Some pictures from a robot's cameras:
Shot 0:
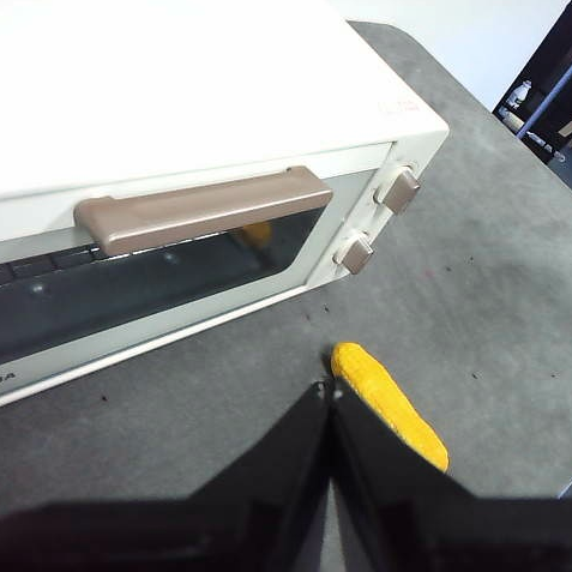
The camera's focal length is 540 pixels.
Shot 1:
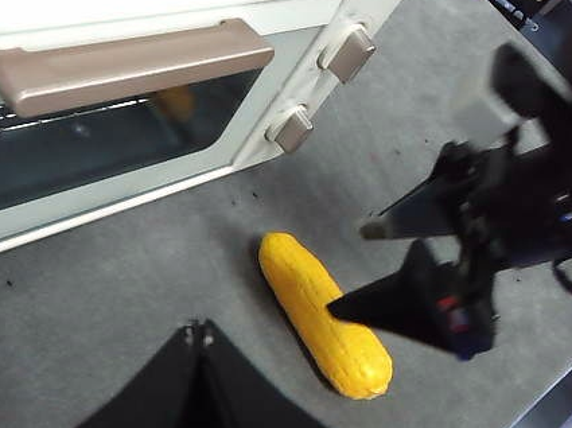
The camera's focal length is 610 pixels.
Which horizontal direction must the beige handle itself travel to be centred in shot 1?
Right
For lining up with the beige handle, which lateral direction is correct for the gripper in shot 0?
Left
